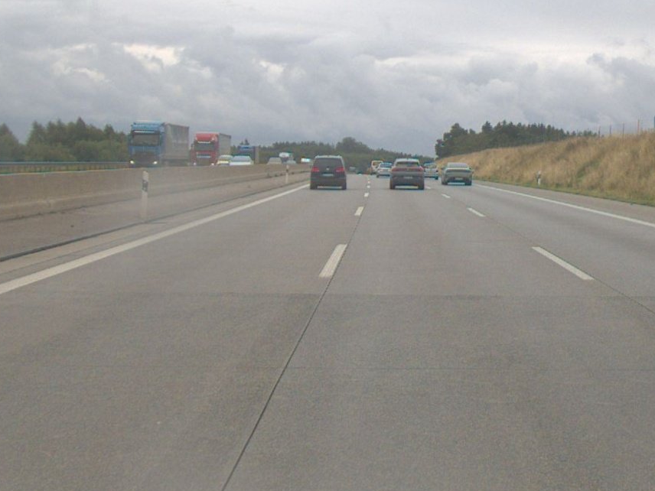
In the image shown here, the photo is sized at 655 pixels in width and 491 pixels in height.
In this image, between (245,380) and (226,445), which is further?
(245,380)

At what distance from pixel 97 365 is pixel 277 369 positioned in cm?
134

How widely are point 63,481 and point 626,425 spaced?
3259 mm

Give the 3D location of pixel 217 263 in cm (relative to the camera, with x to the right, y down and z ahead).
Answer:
(-157, 24, 1810)

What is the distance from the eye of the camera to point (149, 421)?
7373 millimetres

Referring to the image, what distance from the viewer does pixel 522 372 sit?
351 inches

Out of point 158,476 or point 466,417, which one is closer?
point 158,476

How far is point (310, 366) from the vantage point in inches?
370

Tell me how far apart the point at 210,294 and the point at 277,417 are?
22.2 ft

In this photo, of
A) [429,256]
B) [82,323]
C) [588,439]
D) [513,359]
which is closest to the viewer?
[588,439]

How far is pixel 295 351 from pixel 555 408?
9.22ft

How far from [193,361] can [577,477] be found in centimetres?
422

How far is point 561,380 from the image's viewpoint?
8.72 metres

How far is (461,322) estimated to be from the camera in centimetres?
1171

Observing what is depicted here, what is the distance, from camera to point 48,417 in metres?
7.58

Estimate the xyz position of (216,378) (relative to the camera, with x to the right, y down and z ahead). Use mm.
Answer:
(-766, 879, 8773)

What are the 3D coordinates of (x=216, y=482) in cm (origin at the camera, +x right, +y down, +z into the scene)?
(-53, 108, 611)

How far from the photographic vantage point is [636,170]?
6849 centimetres

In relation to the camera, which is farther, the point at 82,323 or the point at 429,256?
the point at 429,256

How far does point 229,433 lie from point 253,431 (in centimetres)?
16

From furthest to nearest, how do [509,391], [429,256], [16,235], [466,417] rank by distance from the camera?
1. [16,235]
2. [429,256]
3. [509,391]
4. [466,417]

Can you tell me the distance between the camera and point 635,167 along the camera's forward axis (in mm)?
68457

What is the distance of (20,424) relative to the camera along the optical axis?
24.5ft
